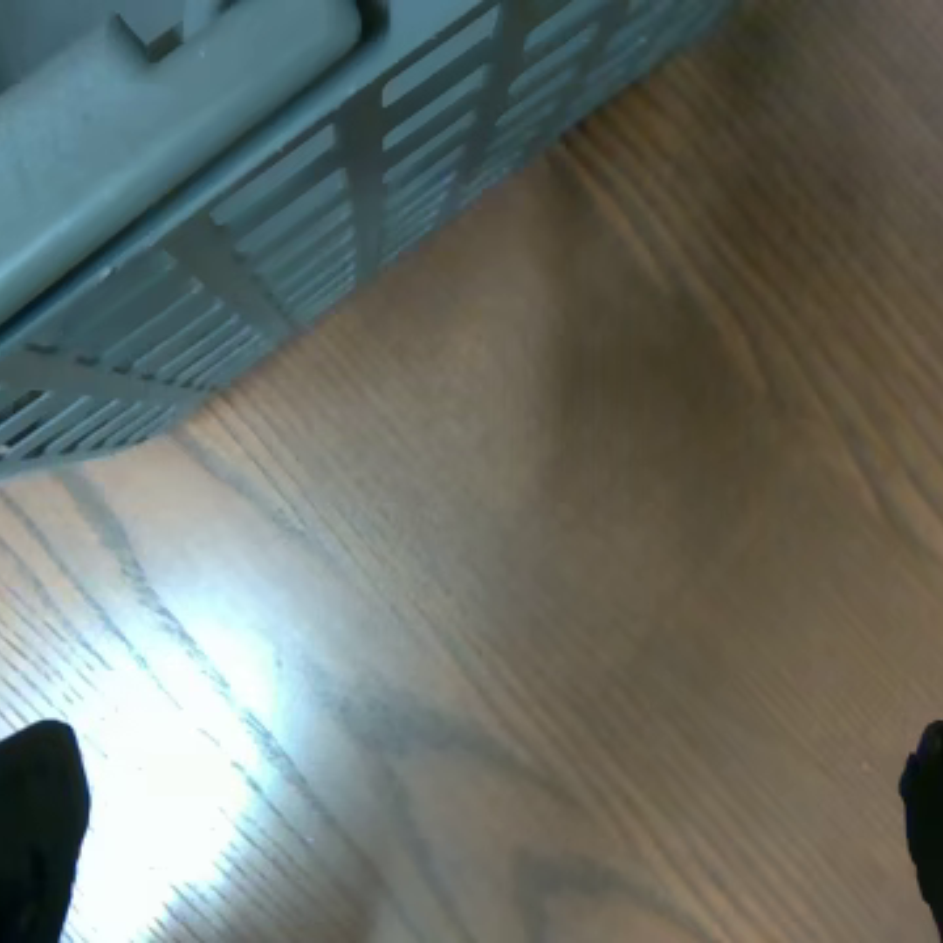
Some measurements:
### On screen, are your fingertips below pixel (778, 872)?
no

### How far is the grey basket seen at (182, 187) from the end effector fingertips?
9.2 cm

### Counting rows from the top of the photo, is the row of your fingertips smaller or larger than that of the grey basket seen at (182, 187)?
larger

